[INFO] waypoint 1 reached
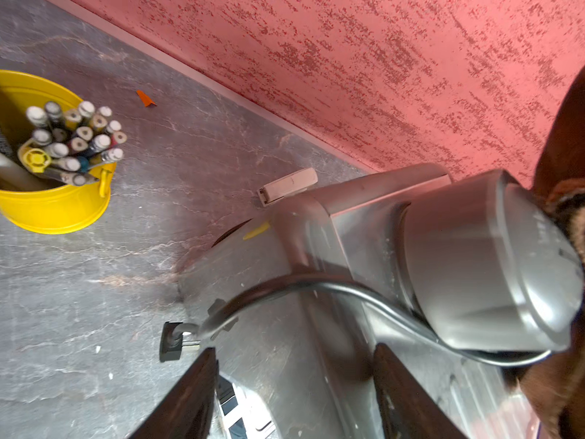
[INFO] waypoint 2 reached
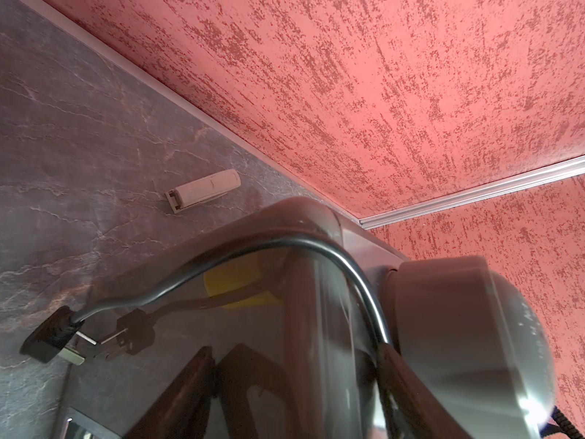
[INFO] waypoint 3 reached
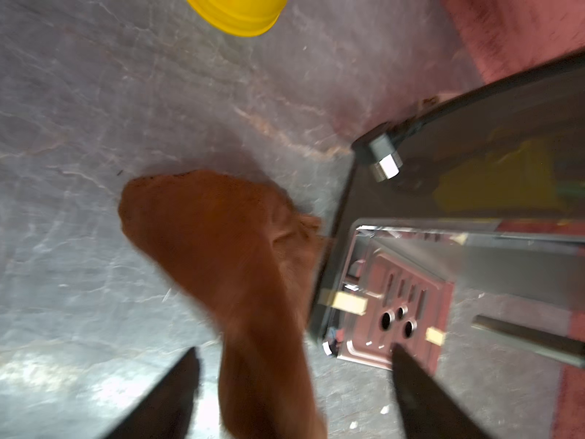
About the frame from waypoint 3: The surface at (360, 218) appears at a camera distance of 8 in.
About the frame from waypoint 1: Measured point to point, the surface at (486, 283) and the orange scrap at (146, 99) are 16 in apart.
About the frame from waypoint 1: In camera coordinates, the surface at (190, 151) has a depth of 14 in.
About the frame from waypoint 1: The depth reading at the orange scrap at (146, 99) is 14 in.
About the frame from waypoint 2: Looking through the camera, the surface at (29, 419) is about 8 in away.
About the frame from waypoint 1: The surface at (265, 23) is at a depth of 14 in.
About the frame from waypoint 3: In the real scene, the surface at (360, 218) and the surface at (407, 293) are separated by 4 in, point to point.
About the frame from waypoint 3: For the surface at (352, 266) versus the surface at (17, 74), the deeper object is the surface at (352, 266).
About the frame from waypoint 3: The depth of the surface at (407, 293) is 10 in.
